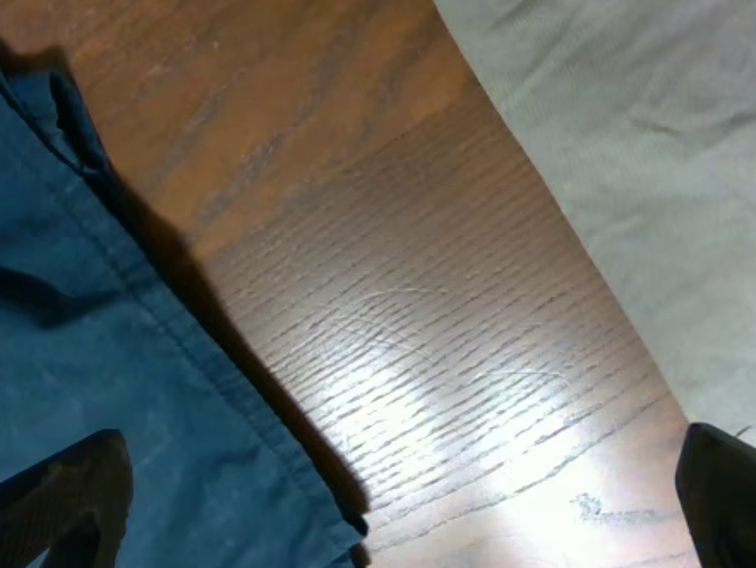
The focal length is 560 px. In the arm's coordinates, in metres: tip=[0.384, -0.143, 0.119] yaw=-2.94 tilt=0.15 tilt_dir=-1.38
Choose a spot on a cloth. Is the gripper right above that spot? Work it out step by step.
Cloth: at (33, 345)
Going straight down, the gripper lands at: (400, 268)
Error right in the image ≈ -0.155 m
Error up in the image ≈ -0.038 m
Image right, in the arm's axes = (cos(yaw), sin(yaw)) = (cos(-2.94), sin(-2.94)) = (-0.980, -0.200)
Image up, in the arm's axes = (-sin(yaw), cos(yaw)) = (0.200, -0.980)
Move = error right × image right + error up × image up = -0.155 × (-0.980, -0.200) + (-0.038) × (0.200, -0.980) = (0.144, 0.068) m
Target = tip + move = (0.384, -0.143) + (0.144, 0.068) = (0.528, -0.075) m
Length of the move = √(0.144² + 0.068²) = 0.159 m
Lined up (within 0.02 m)? 0.159 ≥ 0.02, so no
